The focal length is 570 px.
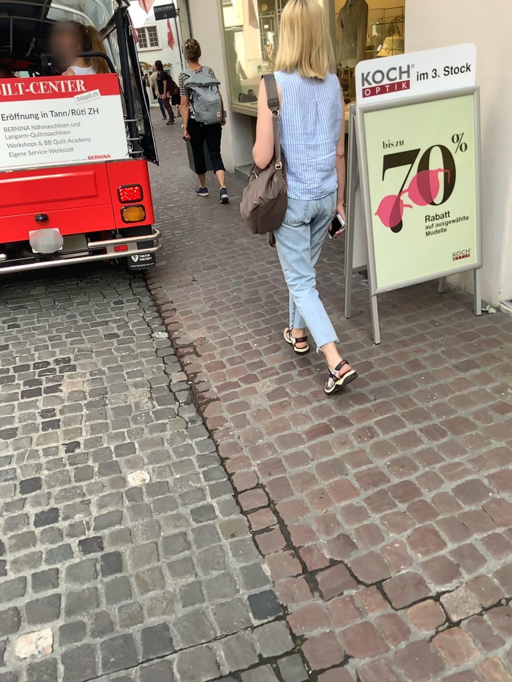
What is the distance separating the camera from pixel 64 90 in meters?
3.38

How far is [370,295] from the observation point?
288cm

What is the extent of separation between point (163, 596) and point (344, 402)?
3.78 feet

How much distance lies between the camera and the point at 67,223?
3660 mm

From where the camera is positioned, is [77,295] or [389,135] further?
[77,295]

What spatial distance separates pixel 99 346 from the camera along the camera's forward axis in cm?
323

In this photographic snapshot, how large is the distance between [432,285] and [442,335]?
2.11 feet

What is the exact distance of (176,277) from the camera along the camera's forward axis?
4.10 m

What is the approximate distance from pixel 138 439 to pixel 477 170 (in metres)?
2.17

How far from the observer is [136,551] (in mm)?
1873

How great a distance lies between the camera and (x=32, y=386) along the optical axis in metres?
2.87

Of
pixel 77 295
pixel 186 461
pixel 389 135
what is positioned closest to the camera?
pixel 186 461

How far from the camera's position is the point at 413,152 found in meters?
2.76

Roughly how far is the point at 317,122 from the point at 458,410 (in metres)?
1.31

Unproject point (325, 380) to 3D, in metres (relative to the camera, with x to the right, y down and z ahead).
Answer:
(0.33, 0.22, 2.64)

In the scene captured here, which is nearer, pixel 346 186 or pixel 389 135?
pixel 389 135

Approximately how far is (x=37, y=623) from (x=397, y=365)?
182 cm

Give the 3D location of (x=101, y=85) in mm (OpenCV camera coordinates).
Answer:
(-936, -1516, 3451)

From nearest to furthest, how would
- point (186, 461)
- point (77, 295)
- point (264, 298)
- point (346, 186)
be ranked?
point (186, 461), point (346, 186), point (264, 298), point (77, 295)

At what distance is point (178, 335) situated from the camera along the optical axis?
10.8 ft

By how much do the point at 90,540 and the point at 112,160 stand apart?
2.51 metres

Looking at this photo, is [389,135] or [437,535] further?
[389,135]

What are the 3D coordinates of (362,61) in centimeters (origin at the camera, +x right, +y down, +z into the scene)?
(50, -126, 262)
